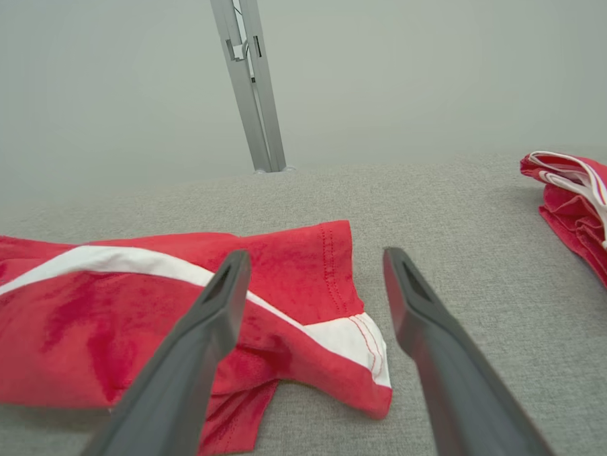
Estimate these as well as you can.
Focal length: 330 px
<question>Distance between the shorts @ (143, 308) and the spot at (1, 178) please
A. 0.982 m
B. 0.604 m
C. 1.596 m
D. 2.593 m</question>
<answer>A</answer>
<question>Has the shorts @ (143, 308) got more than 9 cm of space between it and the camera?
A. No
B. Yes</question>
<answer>B</answer>
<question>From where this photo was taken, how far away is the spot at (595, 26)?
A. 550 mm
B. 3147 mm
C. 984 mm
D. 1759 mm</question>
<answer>A</answer>
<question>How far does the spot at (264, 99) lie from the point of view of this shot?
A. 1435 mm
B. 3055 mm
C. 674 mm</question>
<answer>C</answer>
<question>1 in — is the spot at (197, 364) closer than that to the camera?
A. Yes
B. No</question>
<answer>B</answer>
